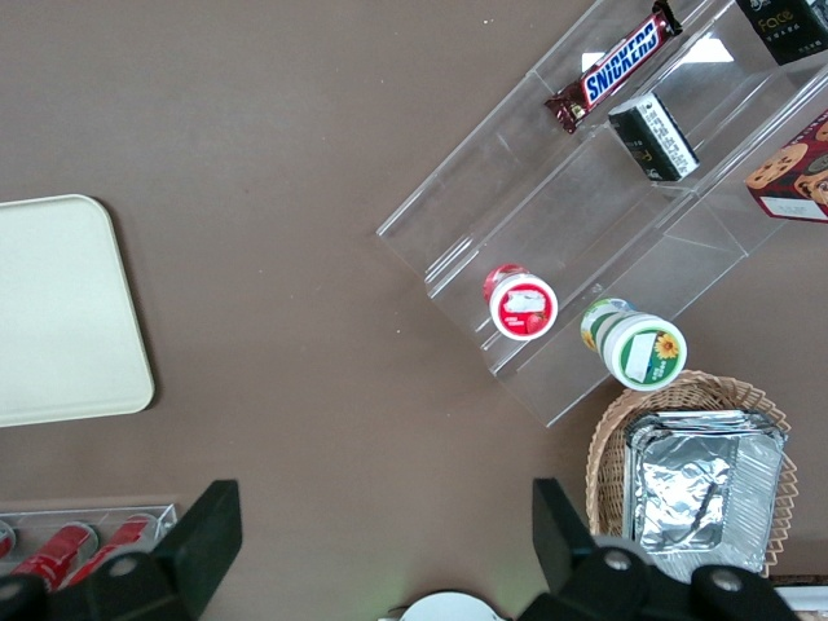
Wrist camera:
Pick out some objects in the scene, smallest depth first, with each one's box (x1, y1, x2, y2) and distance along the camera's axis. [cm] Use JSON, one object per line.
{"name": "red cookie box", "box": [745, 110, 828, 223], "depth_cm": 35.4}
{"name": "white red-labeled container", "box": [581, 299, 687, 391], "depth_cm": 35.4}
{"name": "chocolate bar", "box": [608, 93, 699, 181], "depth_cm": 40.3}
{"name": "white red-labeled container", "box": [484, 264, 559, 342], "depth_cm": 41.1}
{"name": "clear plastic bin", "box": [378, 0, 828, 424], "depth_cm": 47.6}
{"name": "chocolate bar", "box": [546, 0, 682, 133], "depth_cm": 49.2}
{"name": "wicker basket", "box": [586, 371, 798, 576], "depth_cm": 59.5}
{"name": "white tray", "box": [0, 195, 154, 427], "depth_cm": 60.4}
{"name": "red soda can", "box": [10, 523, 98, 591], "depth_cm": 62.5}
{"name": "clear plastic bin", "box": [0, 505, 177, 574], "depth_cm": 66.6}

